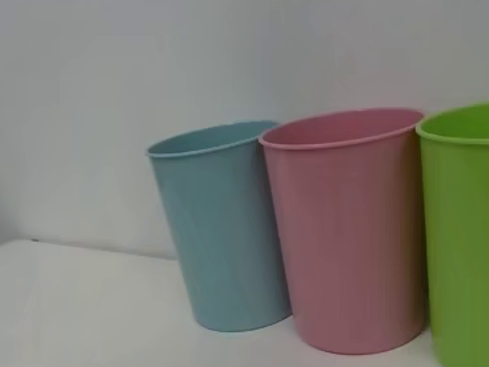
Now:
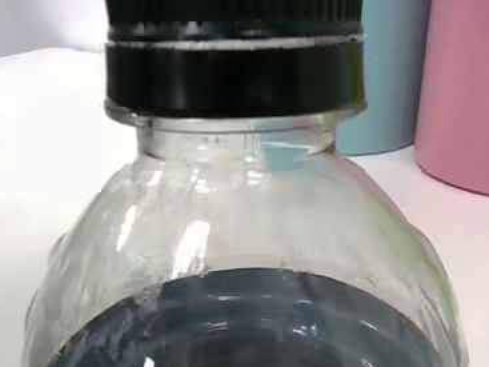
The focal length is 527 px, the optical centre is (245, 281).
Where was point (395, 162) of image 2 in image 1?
[283, 330]
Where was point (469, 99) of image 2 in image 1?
[314, 293]
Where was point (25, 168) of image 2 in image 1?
out of view
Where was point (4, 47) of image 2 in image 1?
out of view
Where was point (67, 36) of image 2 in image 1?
[26, 230]
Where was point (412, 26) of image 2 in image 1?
[273, 237]
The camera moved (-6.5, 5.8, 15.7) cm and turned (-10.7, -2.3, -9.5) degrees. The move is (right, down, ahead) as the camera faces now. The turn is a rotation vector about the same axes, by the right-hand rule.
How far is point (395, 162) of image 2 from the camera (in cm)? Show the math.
Same point in image 1: (283, 330)
Lens distortion: small
Without the rotation = (283, 330) rotated by (10.7, 2.3, 9.5) degrees = (304, 239)
Disparity in x = 304 − 395 = -91 px
Pixels from centre = 304 − 245 = 59 px
Depth = (focal length × move right − pixels from centre × move ahead) / disparity = (527 × (-6.5) − 59 × 15.7) / (-91) = (-3425.5 − 926.3) / (-91) = -4351.8 / (-91) = 47.8 cm
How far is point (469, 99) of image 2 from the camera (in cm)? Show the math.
Same point in image 1: (314, 293)
Lens distortion: small
Without the rotation = (314, 293) rotated by (10.7, 2.3, 9.5) degrees = (342, 207)
Disparity in x = 342 − 469 = -127 px
Pixels from centre = 342 − 245 = 97 px
Depth = (focal length × move right − pixels from centre × move ahead) / disparity = (527 × (-6.5) − 97 × 15.7) / (-127) = (-3425.5 − 1522.9) / (-127) = -4948.4 / (-127) = 39.0 cm
